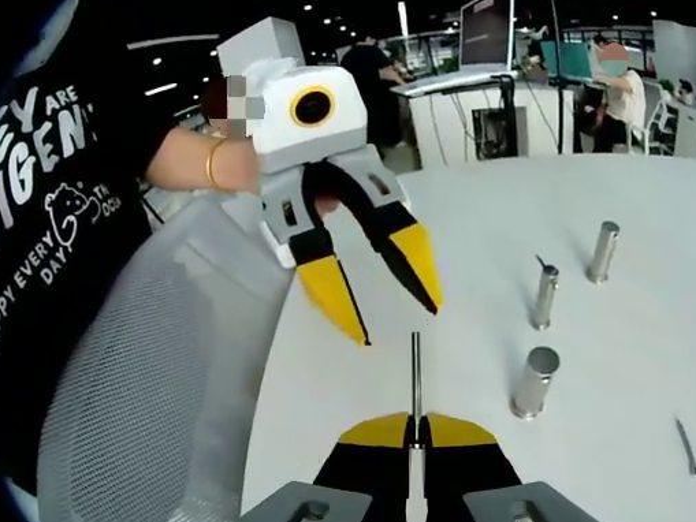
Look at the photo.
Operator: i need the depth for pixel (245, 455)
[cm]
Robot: 26.6 cm or so.
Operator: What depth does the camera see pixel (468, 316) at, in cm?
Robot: Somewhere near 24.4 cm.
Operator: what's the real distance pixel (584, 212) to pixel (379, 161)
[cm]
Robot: Looks like 32.0 cm.
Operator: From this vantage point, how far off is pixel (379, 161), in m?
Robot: Roughly 0.194 m.
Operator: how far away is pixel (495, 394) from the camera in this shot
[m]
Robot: Approximately 0.177 m.
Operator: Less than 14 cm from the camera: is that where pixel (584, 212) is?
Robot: No
